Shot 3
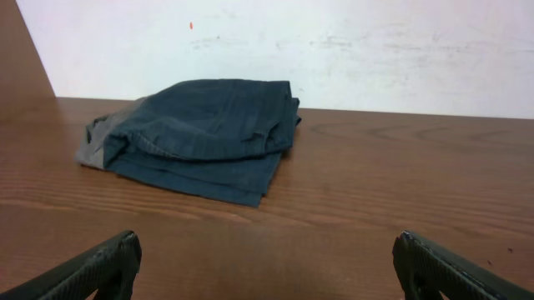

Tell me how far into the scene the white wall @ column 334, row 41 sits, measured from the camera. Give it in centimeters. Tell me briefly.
The white wall @ column 334, row 41 sits about 52.6 centimeters away.
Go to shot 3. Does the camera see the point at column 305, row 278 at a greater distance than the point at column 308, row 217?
No.
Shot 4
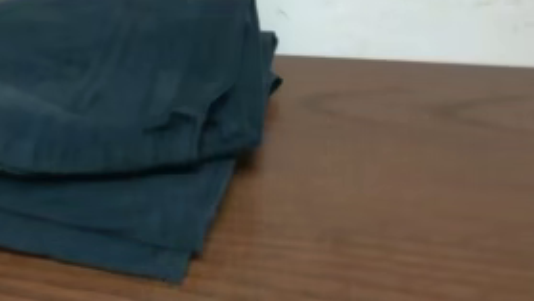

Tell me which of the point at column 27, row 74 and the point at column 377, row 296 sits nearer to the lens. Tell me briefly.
The point at column 377, row 296 is nearer.
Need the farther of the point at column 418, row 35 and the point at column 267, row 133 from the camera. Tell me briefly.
The point at column 418, row 35 lies farther out.
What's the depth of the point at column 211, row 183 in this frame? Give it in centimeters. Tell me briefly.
Close to 38.3 centimeters.
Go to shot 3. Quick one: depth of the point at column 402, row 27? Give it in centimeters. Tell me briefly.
I'd say 50.4 centimeters.
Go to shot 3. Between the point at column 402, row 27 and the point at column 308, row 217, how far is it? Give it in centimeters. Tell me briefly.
~41.3 centimeters
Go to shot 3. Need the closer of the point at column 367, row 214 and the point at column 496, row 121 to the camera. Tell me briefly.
Should be the point at column 367, row 214.
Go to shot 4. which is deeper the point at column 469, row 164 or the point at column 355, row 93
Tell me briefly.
It's the point at column 355, row 93.
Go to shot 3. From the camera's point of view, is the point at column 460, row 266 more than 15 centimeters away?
No.
